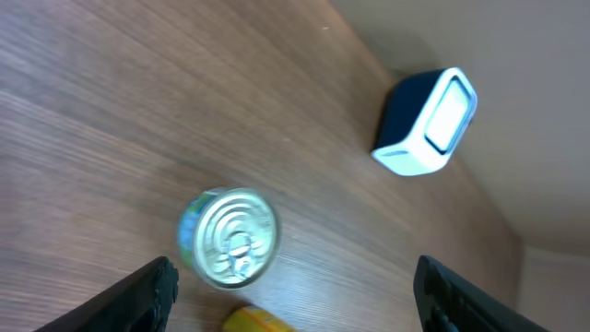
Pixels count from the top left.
Question: Robot self-check: advance 20 cm in gripper direction; still short of the metal can at x=230, y=225?
Answer: No.

Question: Does the metal can at x=230, y=225 lie on the left-hand or right-hand side of the gripper?
Answer: Left.

